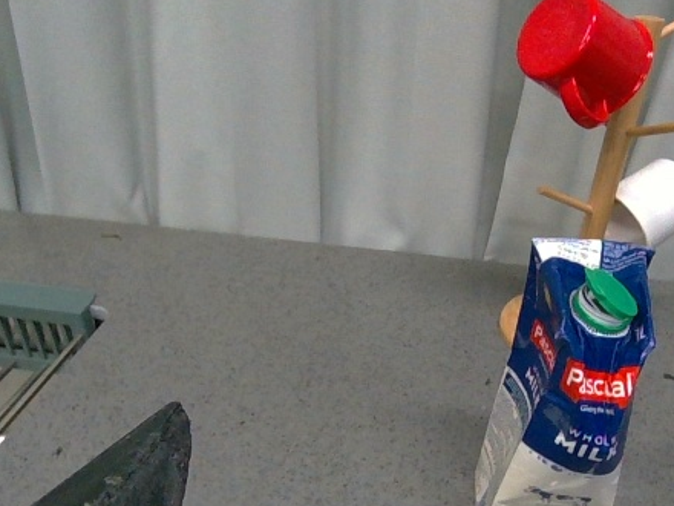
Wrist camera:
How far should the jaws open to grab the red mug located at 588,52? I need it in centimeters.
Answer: A grasp on the red mug located at 588,52 requires a jaw opening of about 9.1 cm.
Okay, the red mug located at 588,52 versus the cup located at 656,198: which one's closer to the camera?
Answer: Comparing the red mug located at 588,52 with the cup located at 656,198, the nearer to the camera is the red mug.
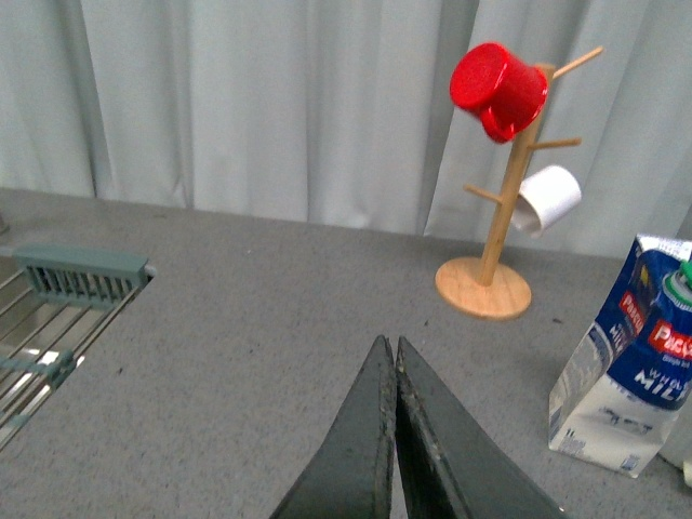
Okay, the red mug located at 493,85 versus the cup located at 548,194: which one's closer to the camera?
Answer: Comparing the red mug located at 493,85 with the cup located at 548,194, the nearer to the camera is the red mug.
